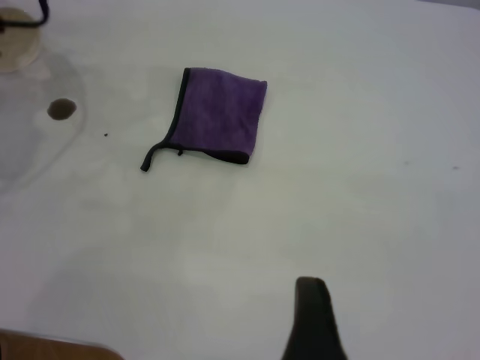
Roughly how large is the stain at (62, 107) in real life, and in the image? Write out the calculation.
Physical size ≈ 3.3 cm
Edge pixels: (52, 118), (70, 100)
Apparent size = √((70 - 52)² + (118 - 100)²) = 25 px
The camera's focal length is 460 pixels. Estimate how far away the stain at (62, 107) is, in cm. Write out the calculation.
Depth = focal length × physical size / apparent size = 460 × 3.3 / 25 = 60.7 cm
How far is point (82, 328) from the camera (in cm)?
44.8
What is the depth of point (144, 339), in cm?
44.5
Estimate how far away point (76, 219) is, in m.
0.508
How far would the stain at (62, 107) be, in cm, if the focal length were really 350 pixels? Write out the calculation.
Depth = focal length × physical size / apparent size = 350 × 3.3 / 25 = 46.2 cm
